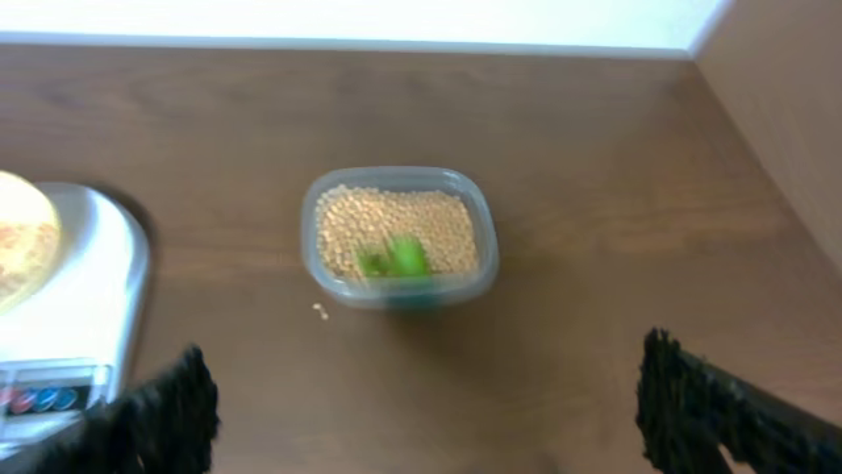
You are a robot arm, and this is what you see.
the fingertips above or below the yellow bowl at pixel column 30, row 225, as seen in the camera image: below
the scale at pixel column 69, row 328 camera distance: 33 centimetres
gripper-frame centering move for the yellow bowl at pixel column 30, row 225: 32 centimetres to the left, 7 centimetres down
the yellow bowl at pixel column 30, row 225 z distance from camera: 35 centimetres
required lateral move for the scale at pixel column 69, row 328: left
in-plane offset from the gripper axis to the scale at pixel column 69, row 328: 28 centimetres to the left, 13 centimetres down
